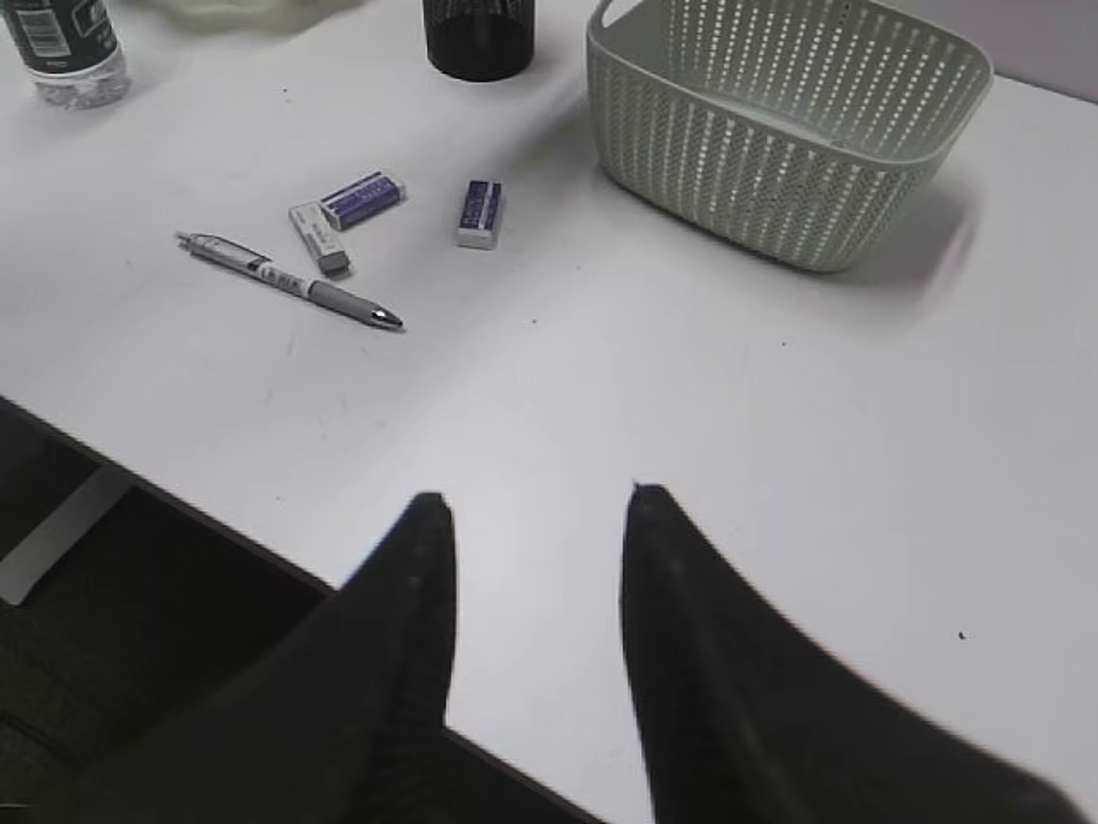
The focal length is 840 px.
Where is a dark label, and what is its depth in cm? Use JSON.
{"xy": [62, 35], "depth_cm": 51.2}
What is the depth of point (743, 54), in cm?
54.7
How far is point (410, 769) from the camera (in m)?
0.085
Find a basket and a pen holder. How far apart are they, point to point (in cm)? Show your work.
Basket: pixel (726, 84), depth ≈ 56.7 cm
Pen holder: pixel (477, 38), depth ≈ 56.0 cm
Gap in the image plane ≈ 16.8 cm
Depth gap = 56.7 - 56.0 = 0.7 cm
Total distance = sqrt(gap in the image plane^2 + depth gap^2) = sqrt(16.8^2 + 0.7^2) = 16.8 cm
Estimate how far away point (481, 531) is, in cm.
36.8
